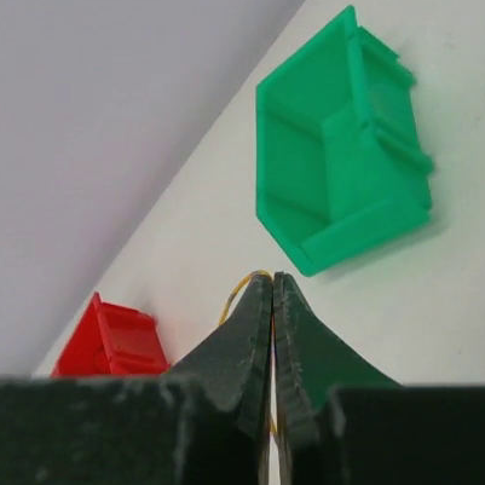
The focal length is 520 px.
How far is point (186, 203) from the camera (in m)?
0.706
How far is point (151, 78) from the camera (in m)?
0.671
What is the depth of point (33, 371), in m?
0.993
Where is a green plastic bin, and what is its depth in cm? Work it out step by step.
Pixel: (342, 163)
Opposite edges: (256, 215), (409, 97)
Span in the image = √((409 − 256)² + (215 − 97)²) = 193 px
Physical span ≈ 15.9 cm
Depth = focal length × physical span ÷ span in the image = 520 × 15.9 ÷ 193 = 42.8 cm
